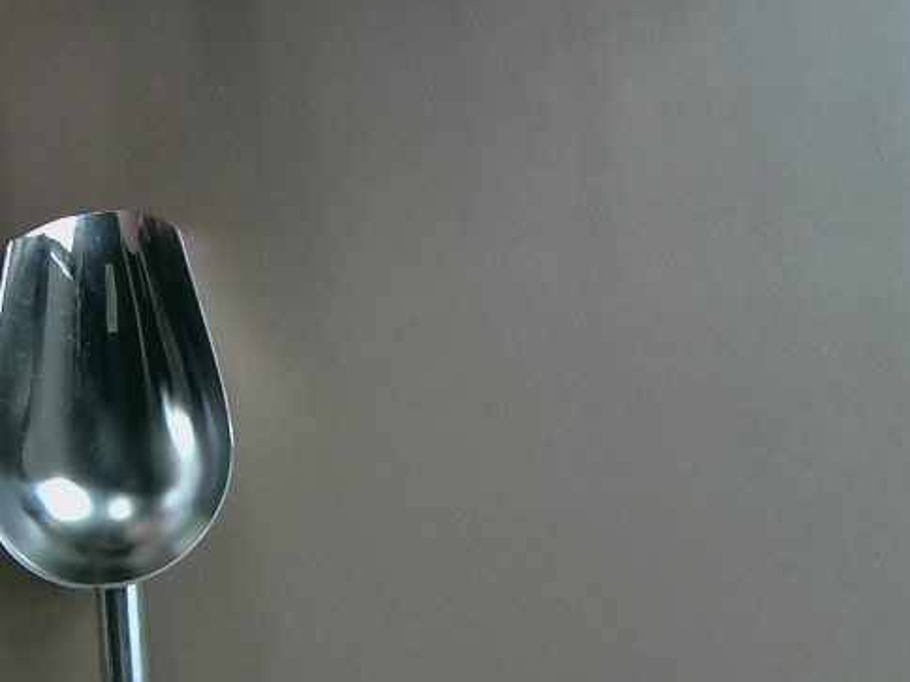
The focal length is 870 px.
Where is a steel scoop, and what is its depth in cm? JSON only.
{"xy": [102, 461], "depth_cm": 34.2}
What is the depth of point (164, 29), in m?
0.368
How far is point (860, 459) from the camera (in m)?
0.368
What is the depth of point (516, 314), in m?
0.368
